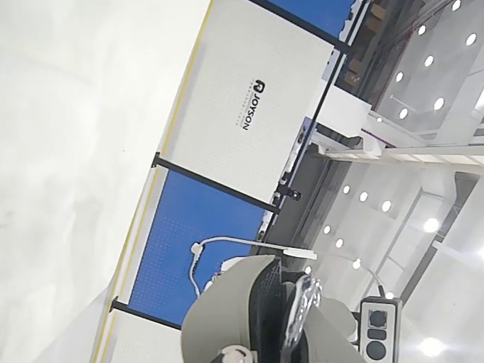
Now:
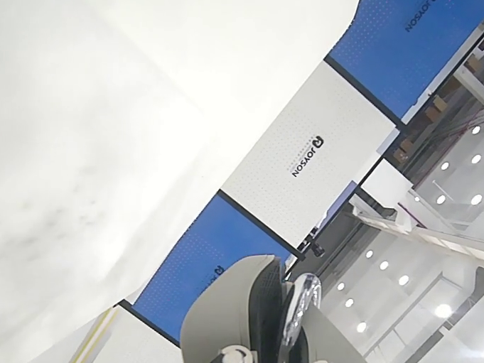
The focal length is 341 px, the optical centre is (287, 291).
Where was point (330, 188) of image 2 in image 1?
[286, 132]
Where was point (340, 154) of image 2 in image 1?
[287, 93]
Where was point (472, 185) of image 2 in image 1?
[431, 89]
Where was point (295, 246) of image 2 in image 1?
[269, 202]
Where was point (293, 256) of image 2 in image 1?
[269, 211]
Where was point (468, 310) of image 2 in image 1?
[455, 218]
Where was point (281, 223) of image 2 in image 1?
[246, 182]
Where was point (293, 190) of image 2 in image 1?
[249, 144]
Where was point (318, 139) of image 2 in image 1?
[258, 83]
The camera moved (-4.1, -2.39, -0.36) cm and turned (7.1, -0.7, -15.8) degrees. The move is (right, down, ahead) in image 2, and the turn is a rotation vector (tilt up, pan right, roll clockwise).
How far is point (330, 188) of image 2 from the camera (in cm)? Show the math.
In image 1: (286, 132)
Lens distortion: small
With the camera's turn undone = (286, 132) rotated by (-7.1, 0.7, 15.8) degrees = (326, 186)
Parallax in x = 326 - 330 = -4 px, too small to triangulate
Estimated depth ~ 303.0 cm
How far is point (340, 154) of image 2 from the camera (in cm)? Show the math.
In image 1: (287, 93)
Lens distortion: small
With the camera's turn undone = (287, 93) rotated by (-7.1, 0.7, 15.8) degrees = (336, 153)
Parallax in x = 336 - 340 = -4 px, too small to triangulate
Estimated depth ~ 293.7 cm
